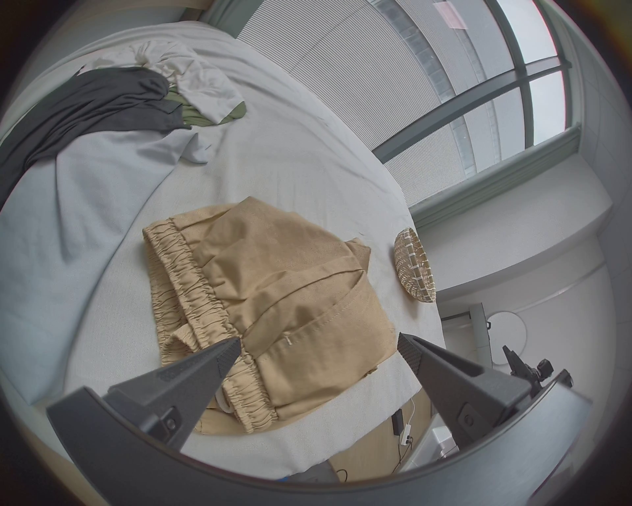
Point x=431, y=305 lies at roughly 73.9 cm from the camera.
Point x=176, y=153 sits 15.6 cm from the camera.
The depth at point x=353, y=167 is 61.4 cm.
The estimated distance from point x=176, y=153 to point x=180, y=328 is 20.2 cm.
distance from point x=431, y=305 to point x=305, y=185 is roughly 83.0 cm
